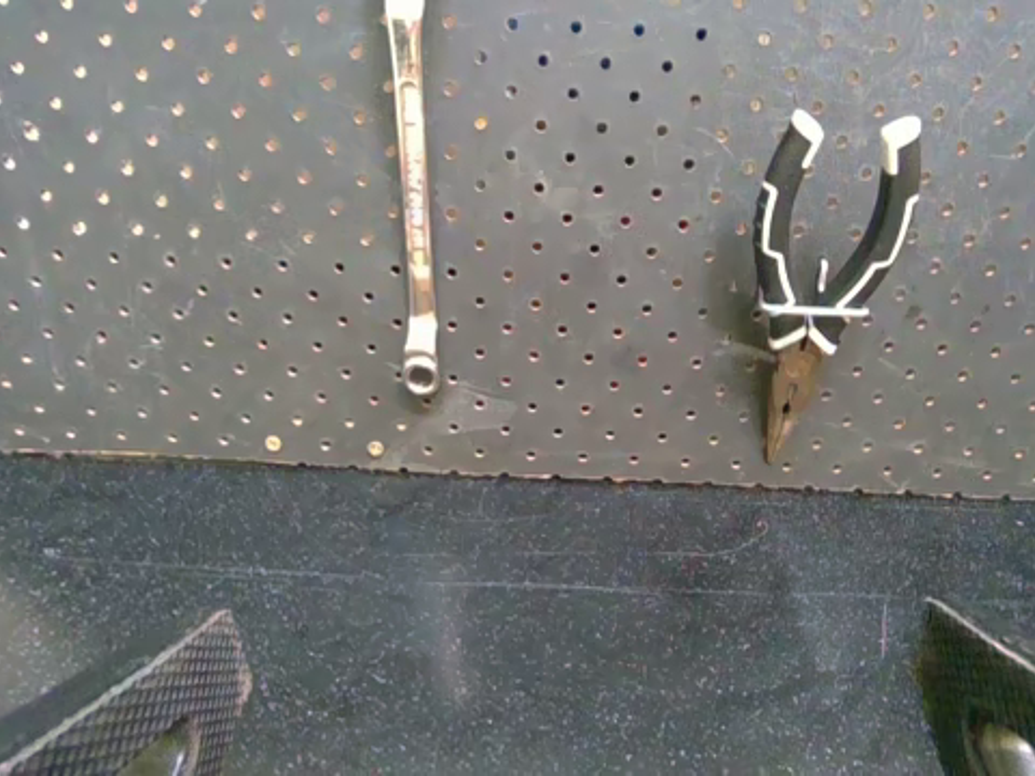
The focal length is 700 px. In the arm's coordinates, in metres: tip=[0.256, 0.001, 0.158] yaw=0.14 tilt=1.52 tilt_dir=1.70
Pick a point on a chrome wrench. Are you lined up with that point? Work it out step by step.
Chrome wrench: pixel (421, 305)
Going straight down, the gripper lands: below the picture
Gap right in the picture ≈ -0.077 m
Gap up in the picture ≈ 0.231 m
Picture right, in the arm's axes = (cos(yaw), sin(yaw)) = (cos(0.14), sin(0.14)) = (0.990, 0.140)
Picture up, in the arm's axes = (-sin(yaw), cos(yaw)) = (-0.140, 0.990)
Move = gap right * picture right + gap up * picture up = -0.077 * (0.990, 0.140) + 0.231 * (-0.140, 0.990) = (-0.109, 0.218) m
Target = tip + move = (0.256, 0.001) + (-0.109, 0.218) = (0.147, 0.219) m
Distance to move = sqrt((-0.109)^2 + 0.218^2) = 0.244 m
Lined up (within 0.02 m)? 0.244 >= 0.02, so no
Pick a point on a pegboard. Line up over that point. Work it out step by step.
Pegboard: pixel (149, 283)
Going straight down, the gripper lands: below the picture
Gap right in the picture ≈ -0.206 m
Gap up in the picture ≈ 0.230 m
Picture right, in the arm's axes = (cos(yaw), sin(yaw)) = (cos(0.14), sin(0.14)) = (0.990, 0.140)
Picture up, in the arm's axes = (-sin(yaw), cos(yaw)) = (-0.140, 0.990)
Move = gap right * picture right + gap up * picture up = -0.206 * (0.990, 0.140) + 0.230 * (-0.140, 0.990) = (-0.236, 0.199) m
Target = tip + move = (0.256, 0.001) + (-0.236, 0.199) = (0.020, 0.200) m
Distance to move = sqrt((-0.236)^2 + 0.199^2) = 0.309 m
Lined up to begin with (within 0.02 m)? 0.309 >= 0.02, so no
